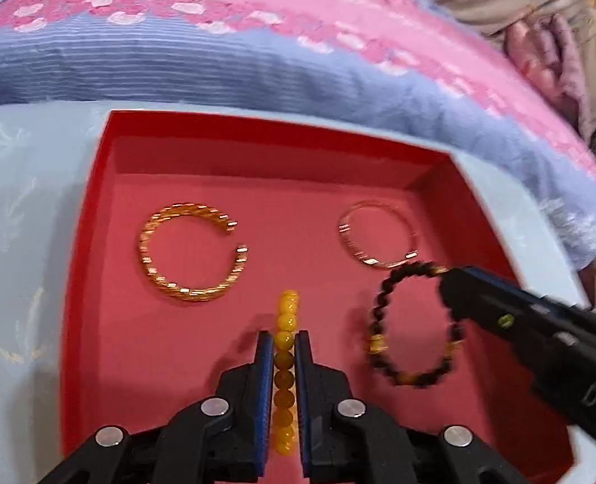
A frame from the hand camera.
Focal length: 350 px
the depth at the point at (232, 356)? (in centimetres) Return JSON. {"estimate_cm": 15.7}
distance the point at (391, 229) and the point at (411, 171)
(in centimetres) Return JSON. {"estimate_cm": 5.1}
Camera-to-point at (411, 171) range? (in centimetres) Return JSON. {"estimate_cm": 25.2}
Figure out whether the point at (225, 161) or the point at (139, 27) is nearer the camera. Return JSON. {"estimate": "point at (225, 161)"}
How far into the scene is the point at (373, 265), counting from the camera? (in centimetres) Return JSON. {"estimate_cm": 21.7}
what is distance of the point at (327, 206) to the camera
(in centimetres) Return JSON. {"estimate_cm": 23.3}
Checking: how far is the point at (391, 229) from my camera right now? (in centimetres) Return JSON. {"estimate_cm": 24.2}
